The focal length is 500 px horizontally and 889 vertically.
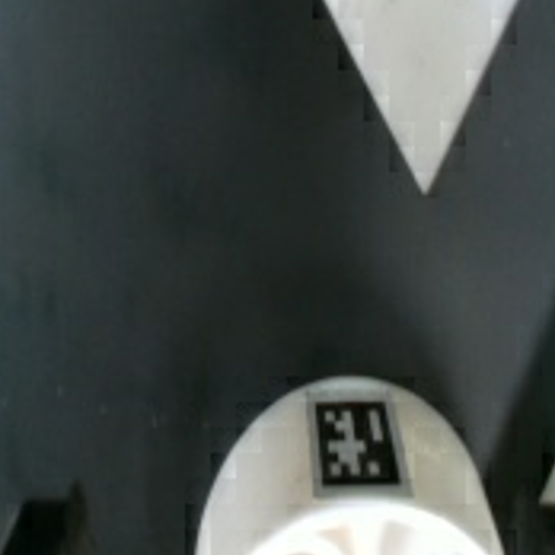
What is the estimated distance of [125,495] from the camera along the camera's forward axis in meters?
0.16

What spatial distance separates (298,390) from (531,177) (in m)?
0.07

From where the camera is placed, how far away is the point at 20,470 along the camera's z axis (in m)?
0.16

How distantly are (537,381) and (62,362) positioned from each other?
141mm

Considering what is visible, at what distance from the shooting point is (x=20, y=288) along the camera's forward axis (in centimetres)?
13.9

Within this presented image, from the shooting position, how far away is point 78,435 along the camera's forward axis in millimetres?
153

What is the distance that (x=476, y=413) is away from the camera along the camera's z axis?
156mm

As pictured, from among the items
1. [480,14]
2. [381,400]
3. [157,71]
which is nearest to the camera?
[480,14]

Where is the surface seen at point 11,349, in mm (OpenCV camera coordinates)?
(-77, 12, 144)

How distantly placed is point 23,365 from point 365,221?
10.0 cm

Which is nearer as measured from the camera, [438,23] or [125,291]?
[438,23]

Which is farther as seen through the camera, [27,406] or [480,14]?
[27,406]

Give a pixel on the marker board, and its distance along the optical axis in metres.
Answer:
[416,62], 0.089 metres

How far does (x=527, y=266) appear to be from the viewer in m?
0.14

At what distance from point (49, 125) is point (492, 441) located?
0.455 feet

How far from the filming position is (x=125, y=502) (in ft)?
0.53

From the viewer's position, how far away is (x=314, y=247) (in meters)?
0.14

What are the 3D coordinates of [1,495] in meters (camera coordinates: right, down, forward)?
(-0.087, 0.039, 0.158)
